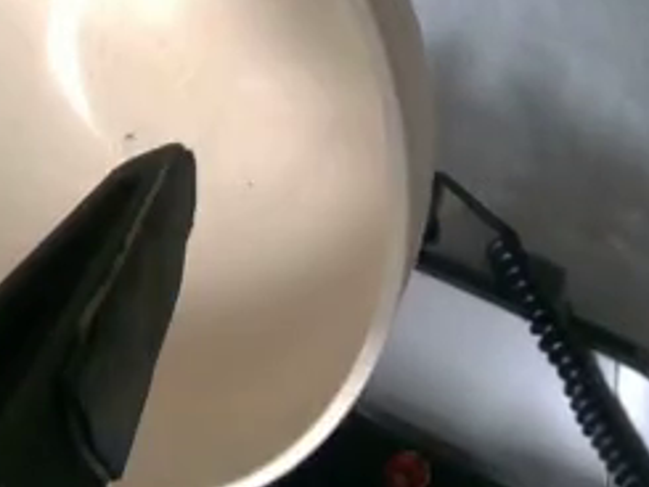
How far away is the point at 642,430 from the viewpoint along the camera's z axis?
1.517ft

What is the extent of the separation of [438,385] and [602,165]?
10.45 inches

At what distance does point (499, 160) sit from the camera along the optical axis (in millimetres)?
716

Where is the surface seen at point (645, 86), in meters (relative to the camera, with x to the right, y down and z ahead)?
(0.255, -0.126, 0.659)

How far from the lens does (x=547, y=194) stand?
2.302ft

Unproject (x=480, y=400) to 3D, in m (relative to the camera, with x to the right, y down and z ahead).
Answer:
(0.093, 0.093, 0.512)

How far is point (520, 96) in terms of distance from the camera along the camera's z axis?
0.703m

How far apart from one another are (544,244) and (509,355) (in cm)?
23.3

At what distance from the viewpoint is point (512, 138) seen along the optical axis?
2.328ft

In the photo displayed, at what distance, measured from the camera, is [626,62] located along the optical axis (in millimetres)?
663

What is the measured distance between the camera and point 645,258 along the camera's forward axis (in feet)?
2.207

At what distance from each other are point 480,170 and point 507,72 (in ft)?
0.280

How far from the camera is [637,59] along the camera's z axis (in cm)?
65.9

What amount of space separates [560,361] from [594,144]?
0.272m

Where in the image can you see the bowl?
[17, 86]
